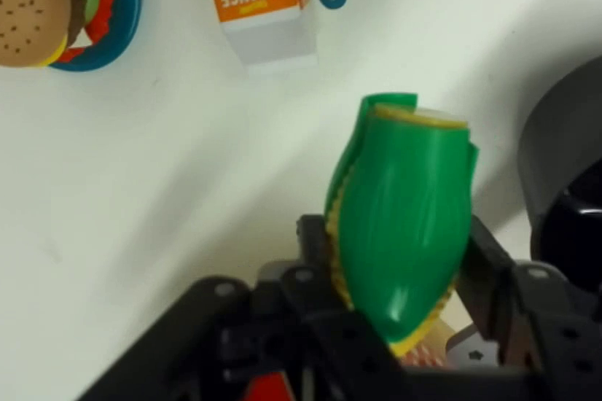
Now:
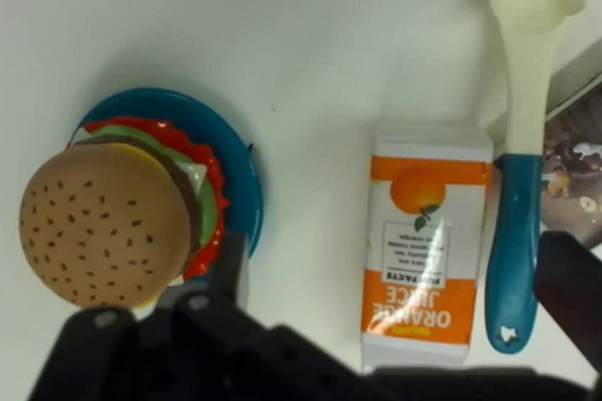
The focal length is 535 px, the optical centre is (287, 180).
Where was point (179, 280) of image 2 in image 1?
[84, 34]
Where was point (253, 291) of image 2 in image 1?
[158, 46]
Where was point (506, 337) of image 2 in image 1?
out of view
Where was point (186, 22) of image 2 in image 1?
out of view
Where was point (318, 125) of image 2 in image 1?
out of view
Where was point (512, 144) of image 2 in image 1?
out of view
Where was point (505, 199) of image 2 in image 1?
out of view
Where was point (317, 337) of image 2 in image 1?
[219, 71]
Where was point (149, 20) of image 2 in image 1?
out of view
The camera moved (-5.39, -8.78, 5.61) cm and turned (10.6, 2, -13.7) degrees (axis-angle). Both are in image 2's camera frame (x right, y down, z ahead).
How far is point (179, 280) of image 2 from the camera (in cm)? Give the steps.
Match in image 1: (84, 34)
Lens distortion: small
Corrected for the turn = (84, 34) rotated by (-10.6, -2, 13.7) degrees = (99, 90)
Disparity in y = 90 − 280 = -190 px
Pixels from centre = 90 − 180 = -90 px
Depth = (focal length × move down − pixels from centre × move ahead) ÷ disparity = (535 × (-8.78) − (-90) × 5.61) ÷ (-190) = (-4697.3 − (-504.9)) ÷ (-190) = -4192.4 ÷ (-190) = 22.1 cm
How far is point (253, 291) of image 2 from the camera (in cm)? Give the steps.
Match in image 1: (158, 46)
Lens distortion: small
Corrected for the turn = (158, 46) rotated by (-10.6, -2, 13.7) degrees = (166, 118)
Disparity in y = 118 − 291 = -173 px
Pixels from centre = 118 − 180 = -62 px
Depth = (focal length × move down − pixels from centre × move ahead) ÷ disparity = (535 × (-8.78) − (-62) × 5.61) ÷ (-173) = (-4697.3 − (-347.82)) ÷ (-173) = -4349.48 ÷ (-173) = 25.1 cm
